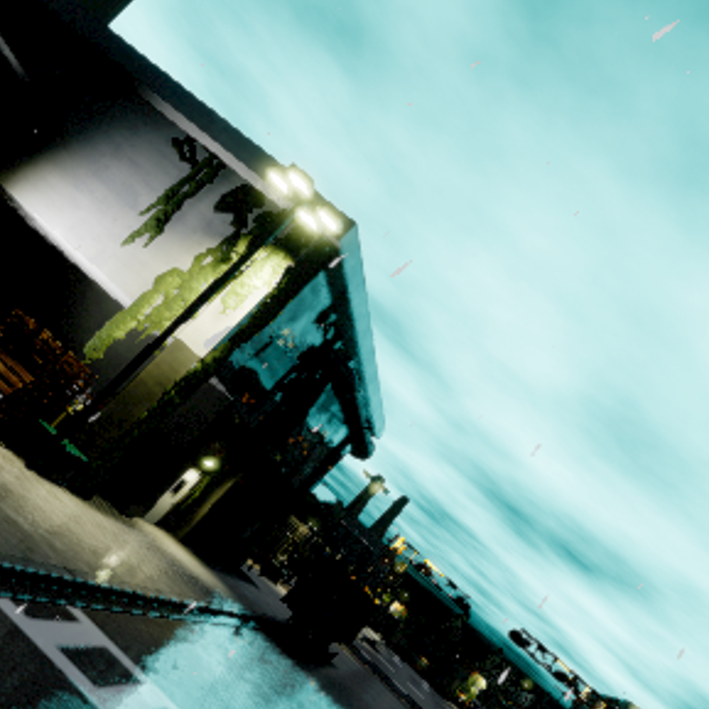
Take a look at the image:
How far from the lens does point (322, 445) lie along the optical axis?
39514mm

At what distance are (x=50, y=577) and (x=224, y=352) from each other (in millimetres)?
10610

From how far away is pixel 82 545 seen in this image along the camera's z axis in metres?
16.6

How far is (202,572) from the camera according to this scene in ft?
91.1

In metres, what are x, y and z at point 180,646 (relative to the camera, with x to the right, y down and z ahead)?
(-3.69, 6.31, 16.72)

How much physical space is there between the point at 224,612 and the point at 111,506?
4.83 meters

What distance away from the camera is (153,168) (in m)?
25.1

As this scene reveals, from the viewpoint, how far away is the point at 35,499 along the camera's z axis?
17.2 m

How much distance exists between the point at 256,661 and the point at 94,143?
16.4m

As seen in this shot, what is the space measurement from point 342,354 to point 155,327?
10860mm

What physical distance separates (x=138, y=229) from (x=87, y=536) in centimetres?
1006

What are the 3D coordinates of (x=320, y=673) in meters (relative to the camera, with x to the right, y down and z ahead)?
(-1.35, 13.02, 31.10)

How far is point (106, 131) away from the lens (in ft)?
84.3

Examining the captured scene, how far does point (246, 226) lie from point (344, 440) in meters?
19.6

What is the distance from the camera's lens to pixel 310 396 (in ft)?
105

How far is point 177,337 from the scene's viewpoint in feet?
73.7

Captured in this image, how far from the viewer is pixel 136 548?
21542 millimetres

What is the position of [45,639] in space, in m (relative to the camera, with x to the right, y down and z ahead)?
(-4.26, 3.99, 11.01)
